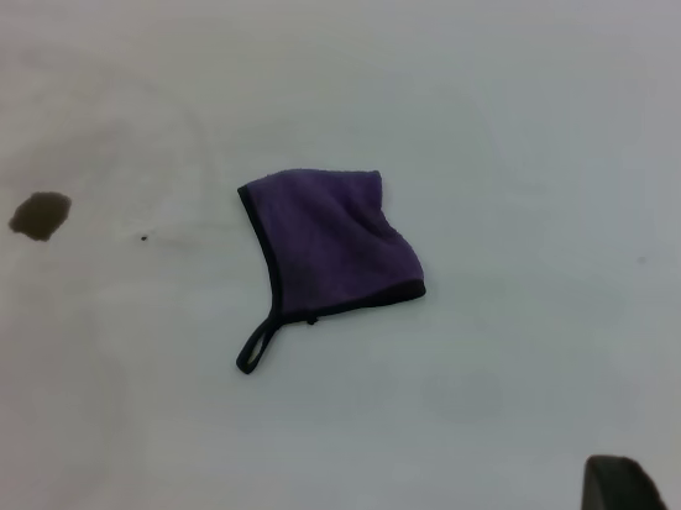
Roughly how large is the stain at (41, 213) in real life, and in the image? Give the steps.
True size ≈ 4.0 cm
Endpoints: (23, 234), (59, 194)
Size in pixels = sqrt((59 - 23)^2 + (234 - 194)^2) = 54 px
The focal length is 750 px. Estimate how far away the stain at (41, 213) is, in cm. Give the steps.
Distance = focal length * true size / size in pixels = 750 * 4.0 / 54 = 55.6 cm
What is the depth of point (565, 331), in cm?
53.3
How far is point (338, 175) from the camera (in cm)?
59.1
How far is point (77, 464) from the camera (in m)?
0.48
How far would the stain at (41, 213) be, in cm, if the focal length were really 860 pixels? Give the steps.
Distance = focal length * true size / size in pixels = 860 * 4.0 / 54 = 63.7 cm
